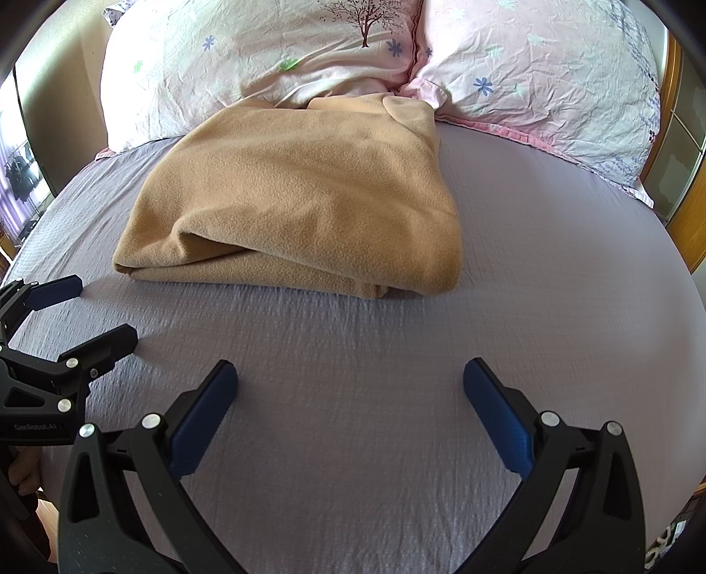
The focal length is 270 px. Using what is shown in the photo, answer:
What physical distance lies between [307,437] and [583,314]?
0.17 metres

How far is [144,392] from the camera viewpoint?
9.9cm

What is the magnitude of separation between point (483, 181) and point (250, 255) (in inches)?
7.70

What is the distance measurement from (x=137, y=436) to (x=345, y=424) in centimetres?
7.5

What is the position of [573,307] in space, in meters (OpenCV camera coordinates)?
(0.136, 0.006, 0.129)

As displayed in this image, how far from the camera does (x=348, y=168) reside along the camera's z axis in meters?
0.13

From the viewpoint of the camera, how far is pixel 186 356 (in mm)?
111

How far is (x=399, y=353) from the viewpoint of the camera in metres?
0.12

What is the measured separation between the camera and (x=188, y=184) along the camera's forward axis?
0.12m

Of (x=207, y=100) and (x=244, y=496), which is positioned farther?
(x=207, y=100)

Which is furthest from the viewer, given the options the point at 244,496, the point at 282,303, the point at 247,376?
the point at 282,303

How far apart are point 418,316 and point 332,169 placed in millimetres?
84

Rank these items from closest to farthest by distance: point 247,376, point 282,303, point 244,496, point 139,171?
1. point 244,496
2. point 247,376
3. point 282,303
4. point 139,171

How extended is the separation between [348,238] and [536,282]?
118mm

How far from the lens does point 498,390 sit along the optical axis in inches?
3.22

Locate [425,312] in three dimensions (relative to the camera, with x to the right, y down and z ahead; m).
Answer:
(0.034, 0.007, 0.127)

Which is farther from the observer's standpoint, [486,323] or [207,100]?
[207,100]

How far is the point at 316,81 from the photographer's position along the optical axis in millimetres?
246

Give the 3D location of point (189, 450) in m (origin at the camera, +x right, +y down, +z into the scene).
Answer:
(-0.049, 0.046, 0.063)

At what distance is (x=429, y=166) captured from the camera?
0.13 m

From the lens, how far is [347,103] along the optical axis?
215 millimetres

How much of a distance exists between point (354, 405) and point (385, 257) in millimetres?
60

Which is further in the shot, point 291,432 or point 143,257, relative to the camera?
point 143,257
